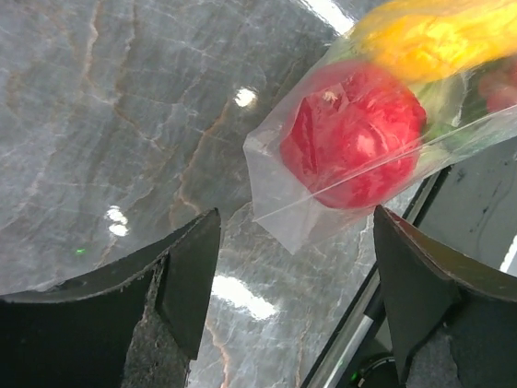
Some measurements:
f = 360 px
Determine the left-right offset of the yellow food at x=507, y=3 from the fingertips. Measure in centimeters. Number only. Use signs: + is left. -10.1
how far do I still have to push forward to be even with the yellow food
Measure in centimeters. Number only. 9.1
